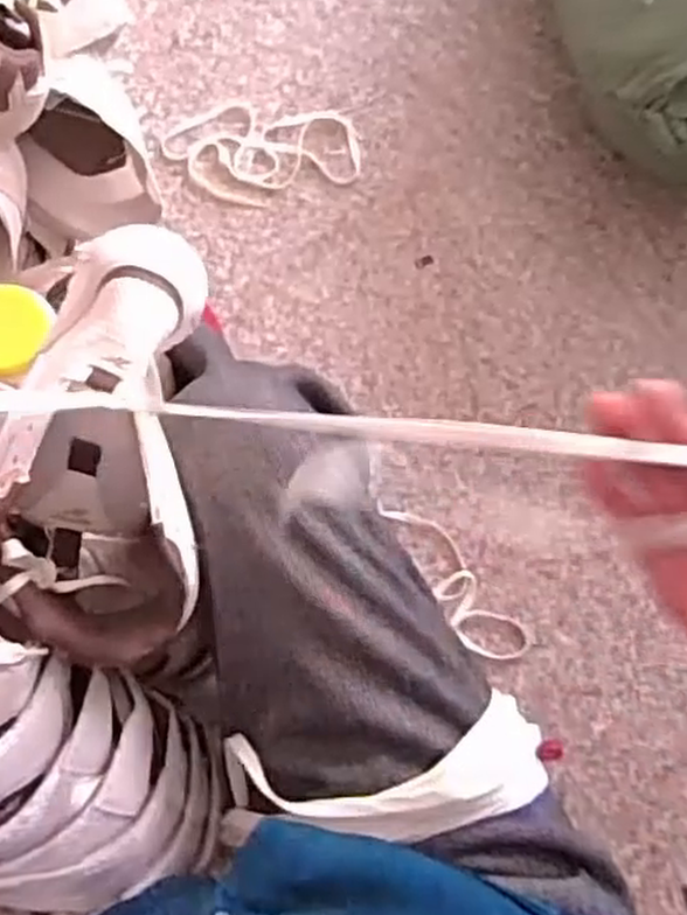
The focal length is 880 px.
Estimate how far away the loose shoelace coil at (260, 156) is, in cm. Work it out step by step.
Opposite edges: (158, 147), (362, 167)
True size ~ 23.9 cm
Apparent size = sqrt((362 - 158)**2 + (167 - 147)**2) = 205 px
Depth = focal length * true size / apparent size = 880 * 23.9 / 205 = 102.6 cm
